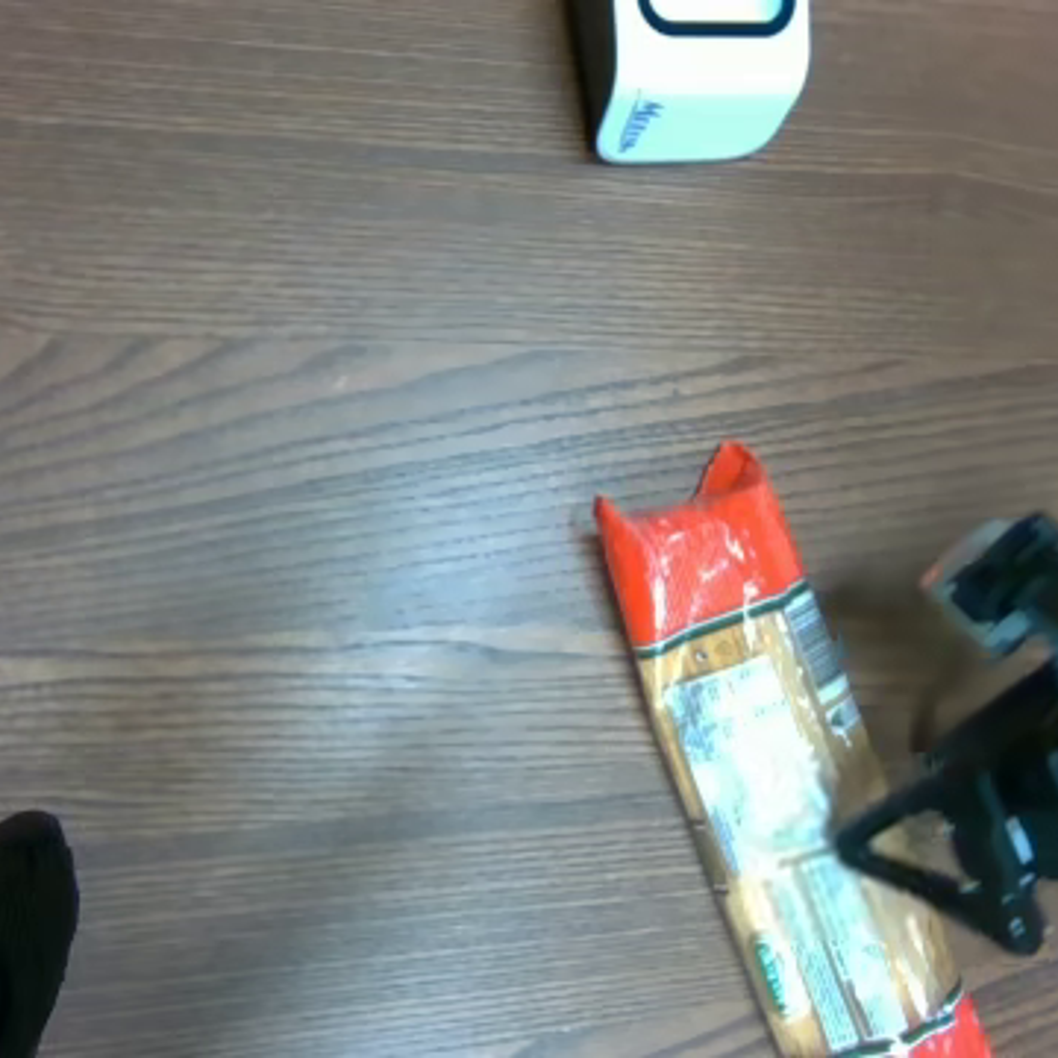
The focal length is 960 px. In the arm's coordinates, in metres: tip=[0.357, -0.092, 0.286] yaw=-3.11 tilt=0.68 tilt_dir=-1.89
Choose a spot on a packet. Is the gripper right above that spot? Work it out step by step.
Packet: at (753, 715)
Spot straight below the gripper: (352, 744)
Error right in the picture ≈ 0.161 m
Error up in the picture ≈ 0.013 m
Picture right, in the arm's axes = (cos(yaw), sin(yaw)) = (cos(-3.11), sin(-3.11)) = (-1.000, -0.032)
Picture up, in the arm's axes = (-sin(yaw), cos(yaw)) = (0.032, -1.000)
Move = error right × picture right + error up × picture up = 0.161 × (-1.000, -0.032) + 0.013 × (0.032, -1.000) = (-0.161, -0.018) m
New position = tip + move = (0.357, -0.092) + (-0.161, -0.018) = (0.196, -0.110) m
Distance to move = √((-0.161)² + (-0.018)²) = 0.162 m
Lined up (within 0.02 m)? 0.162 ≥ 0.02, so no
